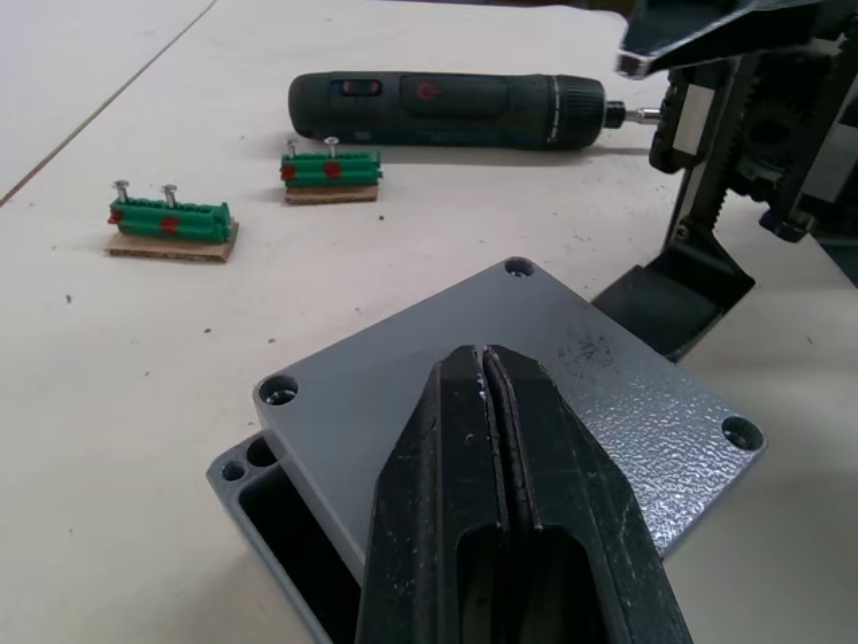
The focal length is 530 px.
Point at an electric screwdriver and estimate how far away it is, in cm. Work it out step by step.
Position in the image: (385, 108)
Opposite edges: (473, 145), (474, 75)
Apparent size = √((474 - 473)² + (145 - 75)²) = 70 px
Real size ≈ 3.5 cm
Distance from the camera = focal length · real size / apparent size = 530 · 3.5 / 70 = 26.5 cm
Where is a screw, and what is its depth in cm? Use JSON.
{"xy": [121, 184], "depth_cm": 20.6}
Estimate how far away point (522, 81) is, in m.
0.28
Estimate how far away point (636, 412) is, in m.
0.11
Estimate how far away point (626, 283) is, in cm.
15.2
